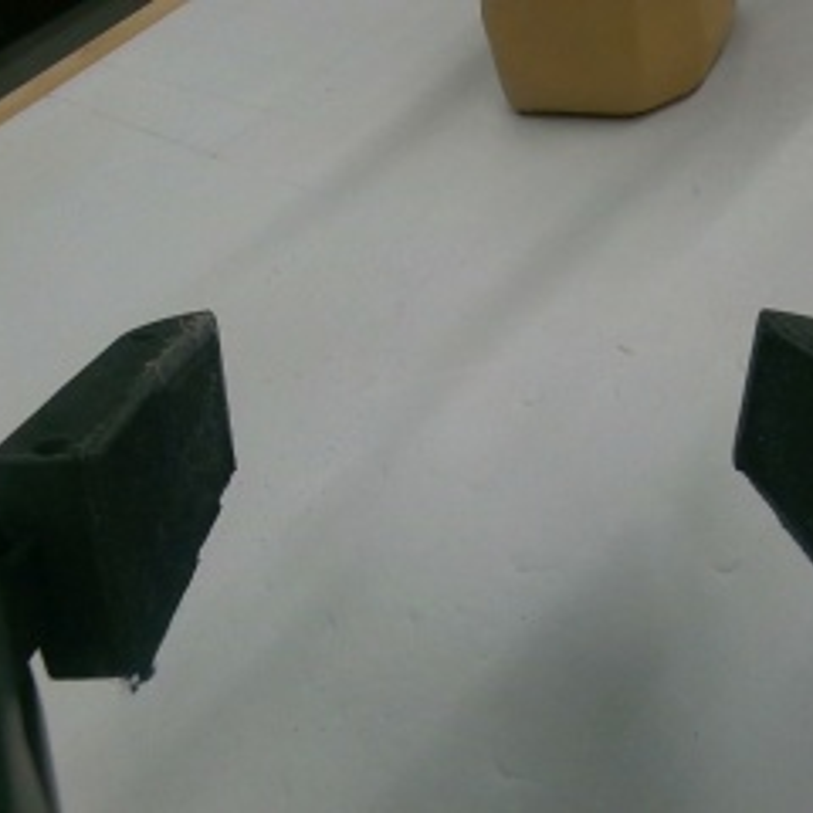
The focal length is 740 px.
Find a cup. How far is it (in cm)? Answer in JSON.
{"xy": [608, 52], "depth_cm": 20.4}
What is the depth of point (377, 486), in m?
0.162
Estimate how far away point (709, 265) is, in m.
0.177
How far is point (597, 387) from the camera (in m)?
0.163
